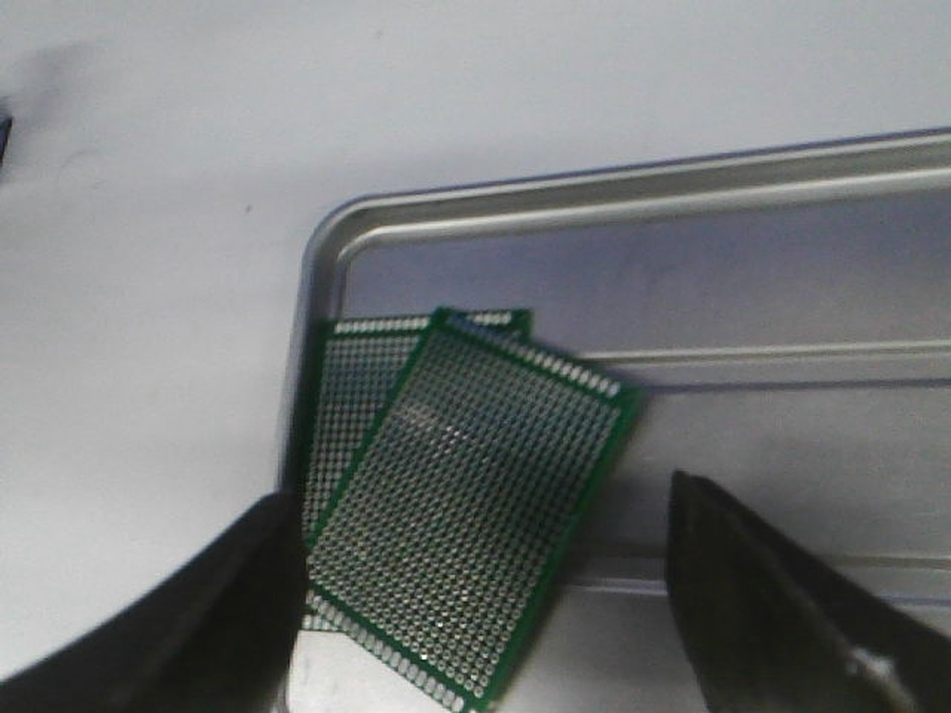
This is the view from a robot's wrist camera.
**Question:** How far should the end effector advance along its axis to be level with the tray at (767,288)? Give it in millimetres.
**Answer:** 70 millimetres or so.

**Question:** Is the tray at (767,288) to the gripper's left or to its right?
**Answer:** From what I can see, right.

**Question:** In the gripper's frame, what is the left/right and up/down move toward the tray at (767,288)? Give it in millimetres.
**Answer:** Move the gripper 66 millimetres right and 21 millimetres up.

